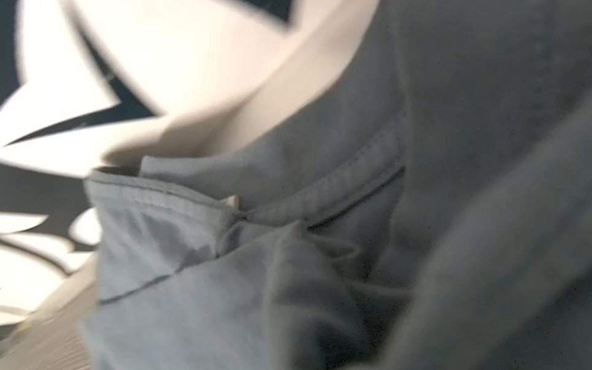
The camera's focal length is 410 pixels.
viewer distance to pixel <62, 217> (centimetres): 23.2
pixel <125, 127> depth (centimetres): 16.9
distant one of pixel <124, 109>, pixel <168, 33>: pixel <124, 109>
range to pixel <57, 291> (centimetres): 34.4
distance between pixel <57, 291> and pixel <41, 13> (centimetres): 30.2
